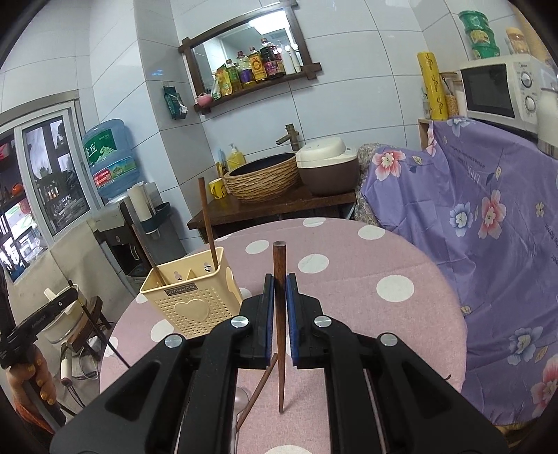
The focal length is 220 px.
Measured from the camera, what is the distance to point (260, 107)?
1087 millimetres

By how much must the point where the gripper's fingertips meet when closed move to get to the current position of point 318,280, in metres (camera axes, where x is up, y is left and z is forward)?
(-0.075, -0.078, 0.289)

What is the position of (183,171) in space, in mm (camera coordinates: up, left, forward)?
(277, 499, 1016)

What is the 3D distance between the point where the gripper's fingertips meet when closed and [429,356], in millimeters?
261

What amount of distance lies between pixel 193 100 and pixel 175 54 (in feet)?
1.195

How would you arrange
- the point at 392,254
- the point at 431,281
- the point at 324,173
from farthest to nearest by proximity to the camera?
the point at 324,173 → the point at 392,254 → the point at 431,281

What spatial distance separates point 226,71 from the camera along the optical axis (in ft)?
3.050

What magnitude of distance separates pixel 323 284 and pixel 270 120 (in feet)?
3.335

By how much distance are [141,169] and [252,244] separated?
0.845 meters

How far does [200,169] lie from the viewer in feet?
3.800

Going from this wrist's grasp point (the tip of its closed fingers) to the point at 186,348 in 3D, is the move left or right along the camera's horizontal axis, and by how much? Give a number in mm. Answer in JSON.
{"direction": "left", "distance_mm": 33}

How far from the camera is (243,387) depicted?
0.808ft

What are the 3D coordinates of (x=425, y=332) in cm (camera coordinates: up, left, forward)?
(-15.9, -21.7, 23.6)

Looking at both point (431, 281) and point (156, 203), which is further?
point (156, 203)

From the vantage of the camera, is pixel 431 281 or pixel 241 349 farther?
pixel 431 281

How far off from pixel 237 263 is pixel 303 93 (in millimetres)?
965

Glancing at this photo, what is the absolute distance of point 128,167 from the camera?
0.841 meters

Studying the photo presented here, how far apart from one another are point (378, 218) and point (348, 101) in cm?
69.9

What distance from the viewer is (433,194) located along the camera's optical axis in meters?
0.643

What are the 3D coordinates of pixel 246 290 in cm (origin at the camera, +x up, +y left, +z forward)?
(-14.1, 7.2, 45.1)

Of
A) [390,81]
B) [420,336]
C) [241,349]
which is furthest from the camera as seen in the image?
[390,81]

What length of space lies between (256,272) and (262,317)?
0.428 metres

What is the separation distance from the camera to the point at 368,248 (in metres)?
0.459

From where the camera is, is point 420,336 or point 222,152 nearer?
point 420,336

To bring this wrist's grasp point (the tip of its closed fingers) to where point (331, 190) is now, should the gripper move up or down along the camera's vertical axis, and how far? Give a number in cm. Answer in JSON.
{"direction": "up", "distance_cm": 16.3}

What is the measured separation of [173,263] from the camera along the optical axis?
1.064 ft

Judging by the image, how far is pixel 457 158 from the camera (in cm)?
62.3
